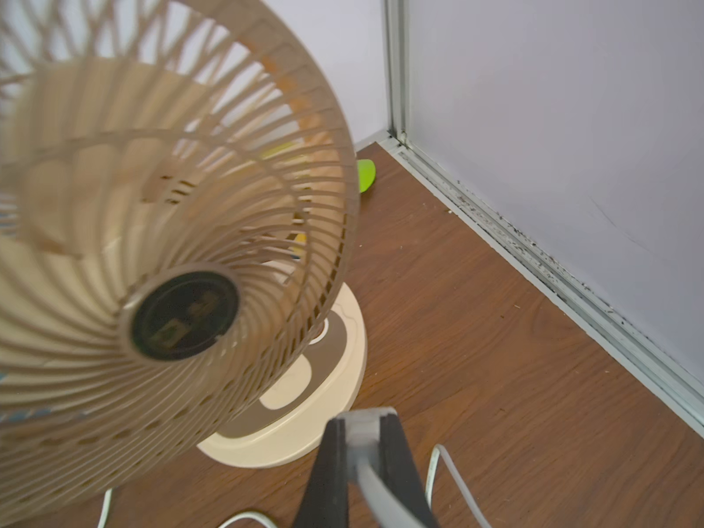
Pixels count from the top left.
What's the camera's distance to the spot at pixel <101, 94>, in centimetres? Its depth is about 9.0 cm.
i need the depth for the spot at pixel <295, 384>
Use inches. I'd estimate 11.5 in.
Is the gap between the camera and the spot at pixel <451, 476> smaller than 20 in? Yes
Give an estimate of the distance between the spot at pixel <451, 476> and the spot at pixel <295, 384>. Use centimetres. Just about 16.1 cm.
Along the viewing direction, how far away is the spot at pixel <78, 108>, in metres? The spot at pixel <78, 108> sits about 0.086 m away.
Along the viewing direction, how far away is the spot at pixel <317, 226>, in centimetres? It's roughly 17.8 cm from the lens.
